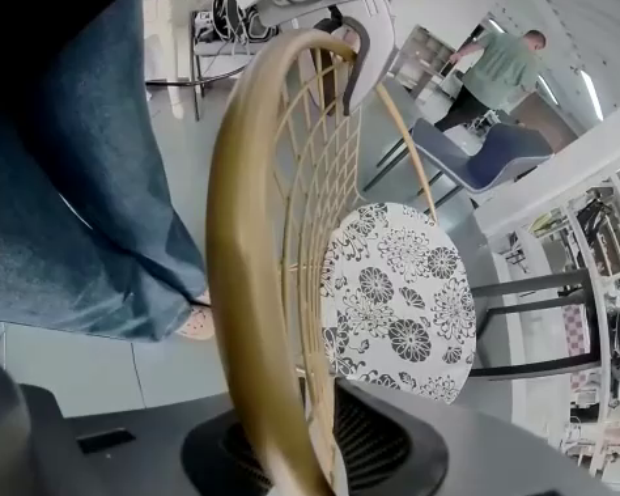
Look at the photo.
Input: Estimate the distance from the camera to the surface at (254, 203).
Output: Roughly 7 centimetres
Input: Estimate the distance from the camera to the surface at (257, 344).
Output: Roughly 6 centimetres
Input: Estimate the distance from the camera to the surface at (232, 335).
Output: Roughly 6 centimetres
